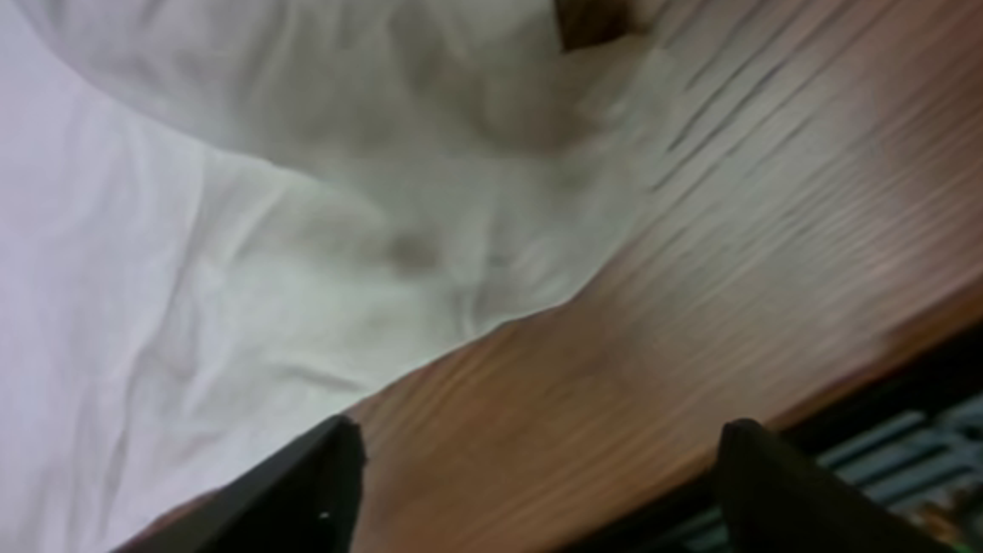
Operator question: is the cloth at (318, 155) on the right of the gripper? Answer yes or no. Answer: no
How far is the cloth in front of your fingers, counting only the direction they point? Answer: 92 millimetres
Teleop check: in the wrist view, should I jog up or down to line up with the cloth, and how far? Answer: up: 26 millimetres
